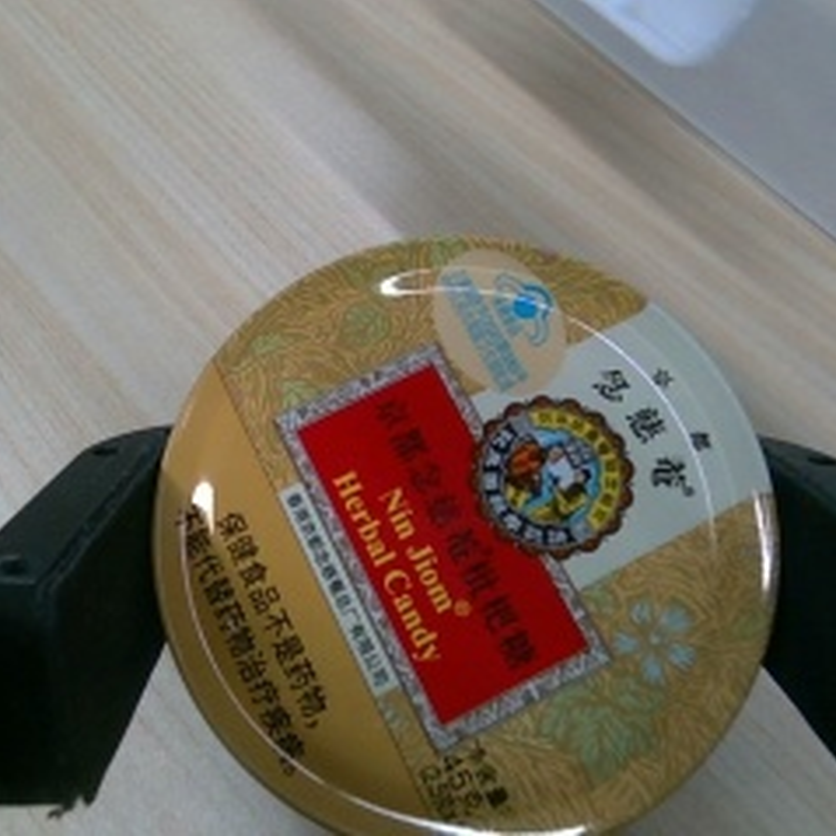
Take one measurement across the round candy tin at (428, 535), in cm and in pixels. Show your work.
Physical span ≈ 6.4 cm
Edges: (155, 535), (771, 535)
Span in the image = 771 - 155 = 616 px
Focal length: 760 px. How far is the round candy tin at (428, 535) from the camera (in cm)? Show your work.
Distance from the camera = focal length × physical span / span in the image = 760 × 6.4 / 616 = 7.9 cm
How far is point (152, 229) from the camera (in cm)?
15.5
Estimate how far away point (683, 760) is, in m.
0.073
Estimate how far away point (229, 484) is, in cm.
8.0
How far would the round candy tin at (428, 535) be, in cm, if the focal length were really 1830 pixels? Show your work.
Distance from the camera = focal length × physical span / span in the image = 1830 × 6.4 / 616 = 19.0 cm
